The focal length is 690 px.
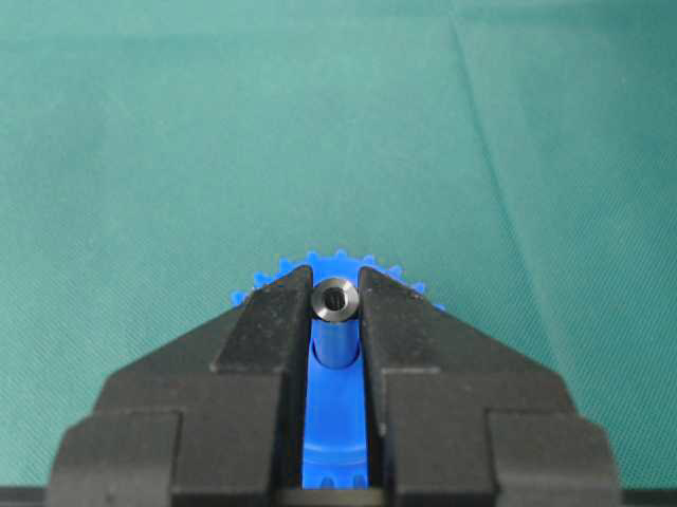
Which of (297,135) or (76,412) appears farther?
(297,135)

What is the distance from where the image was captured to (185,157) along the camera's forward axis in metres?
0.276

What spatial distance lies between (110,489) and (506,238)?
21.0 cm

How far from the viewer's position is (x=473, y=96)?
11.74 inches

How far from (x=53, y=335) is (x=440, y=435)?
0.630 ft

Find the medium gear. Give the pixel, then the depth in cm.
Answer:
[331,401], 18.6 cm

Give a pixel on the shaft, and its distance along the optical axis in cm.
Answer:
(337, 300), 14.7 cm

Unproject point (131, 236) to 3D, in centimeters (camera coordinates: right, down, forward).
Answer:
(-7.6, -1.0, 25.8)

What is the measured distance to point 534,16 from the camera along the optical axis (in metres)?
0.324

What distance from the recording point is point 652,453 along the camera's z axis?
0.743ft

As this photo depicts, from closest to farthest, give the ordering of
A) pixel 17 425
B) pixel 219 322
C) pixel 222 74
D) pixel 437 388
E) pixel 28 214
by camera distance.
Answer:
pixel 437 388, pixel 219 322, pixel 17 425, pixel 28 214, pixel 222 74

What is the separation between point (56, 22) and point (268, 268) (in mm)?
159

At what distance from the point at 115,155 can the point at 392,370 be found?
0.210 metres

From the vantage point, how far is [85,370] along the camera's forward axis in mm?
233

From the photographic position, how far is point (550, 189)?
27.6 centimetres

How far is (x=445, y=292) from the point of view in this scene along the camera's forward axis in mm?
252

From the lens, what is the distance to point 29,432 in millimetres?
222

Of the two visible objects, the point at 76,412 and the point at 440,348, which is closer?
the point at 440,348

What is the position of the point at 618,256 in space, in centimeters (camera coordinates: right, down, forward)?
(10.8, -0.3, 26.3)
